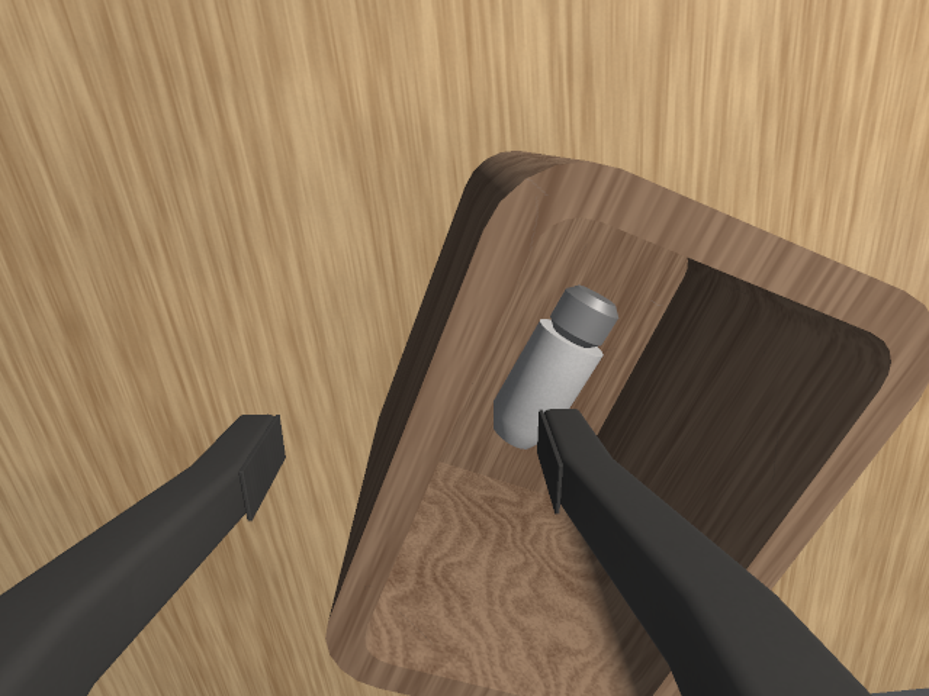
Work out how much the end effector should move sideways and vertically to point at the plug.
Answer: Right 38 millimeters; up 8 millimeters
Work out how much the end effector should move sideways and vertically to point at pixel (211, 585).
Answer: Left 82 millimeters; down 92 millimeters
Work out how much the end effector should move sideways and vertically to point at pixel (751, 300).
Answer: Right 80 millimeters; up 30 millimeters
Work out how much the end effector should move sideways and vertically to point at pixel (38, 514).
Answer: Left 137 millimeters; down 57 millimeters
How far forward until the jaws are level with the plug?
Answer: 23 millimeters
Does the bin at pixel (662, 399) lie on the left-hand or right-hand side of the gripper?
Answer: Right
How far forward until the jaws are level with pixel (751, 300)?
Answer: 7 millimeters
